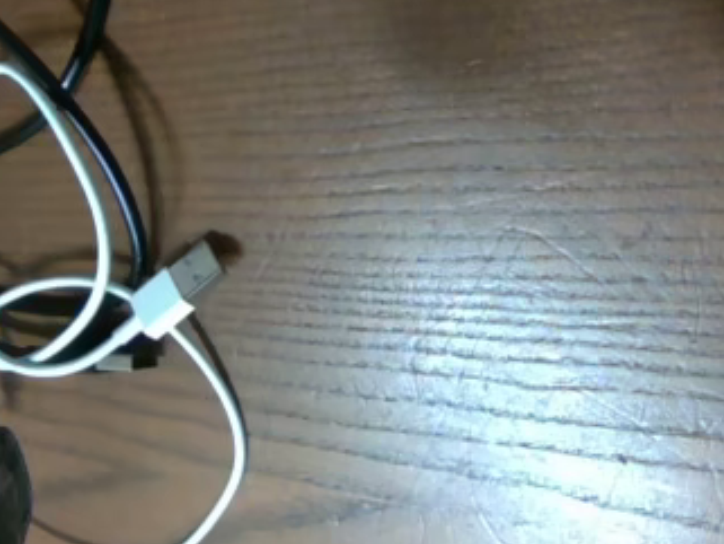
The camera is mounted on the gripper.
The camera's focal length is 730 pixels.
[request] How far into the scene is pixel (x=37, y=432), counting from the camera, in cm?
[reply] Estimated at 24.4cm.
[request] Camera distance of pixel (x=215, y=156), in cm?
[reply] Roughly 18.8cm from the viewpoint.
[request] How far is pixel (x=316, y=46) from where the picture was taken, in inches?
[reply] Around 6.6in.
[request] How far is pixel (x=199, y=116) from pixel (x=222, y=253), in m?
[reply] They're about 0.037m apart.
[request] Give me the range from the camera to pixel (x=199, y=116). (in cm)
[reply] The camera is 18.5cm from pixel (x=199, y=116).
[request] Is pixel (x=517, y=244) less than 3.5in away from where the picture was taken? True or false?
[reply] false
